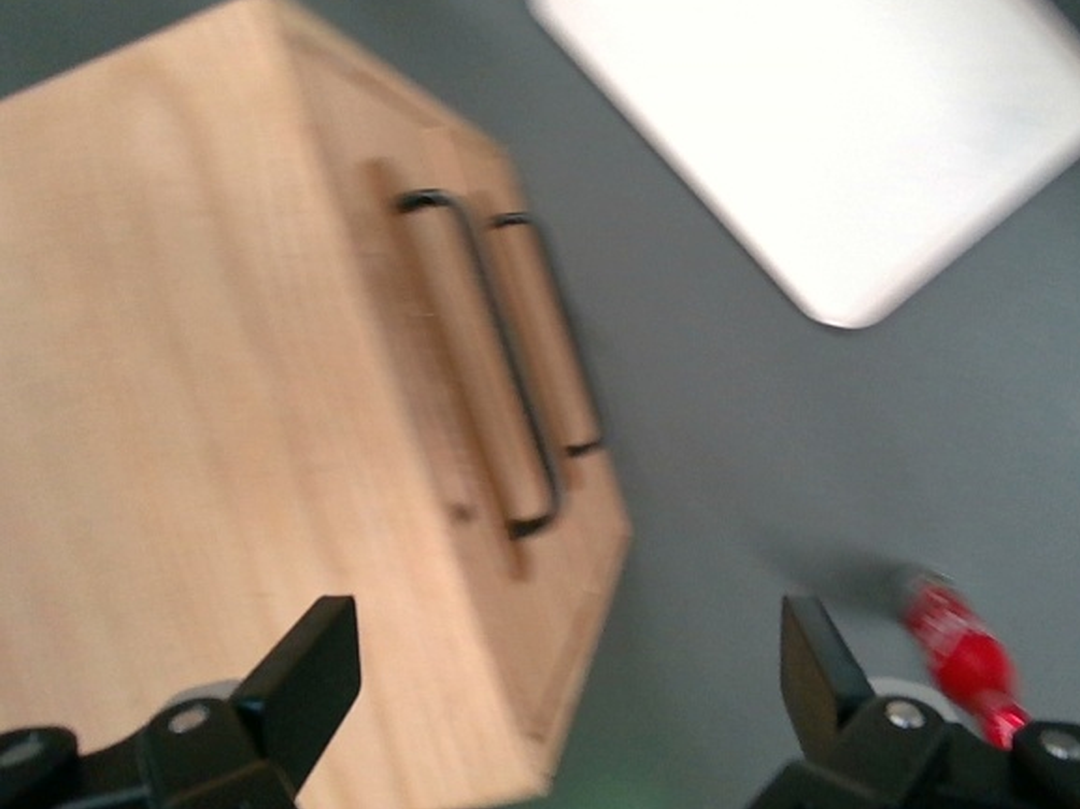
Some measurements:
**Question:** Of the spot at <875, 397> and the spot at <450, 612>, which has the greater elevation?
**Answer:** the spot at <450, 612>

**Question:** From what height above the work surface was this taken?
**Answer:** approx. 0.600 m

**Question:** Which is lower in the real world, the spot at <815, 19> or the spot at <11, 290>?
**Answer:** the spot at <815, 19>

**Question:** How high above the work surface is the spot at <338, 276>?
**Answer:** approx. 0.338 m

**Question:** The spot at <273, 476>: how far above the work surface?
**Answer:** approx. 0.337 m

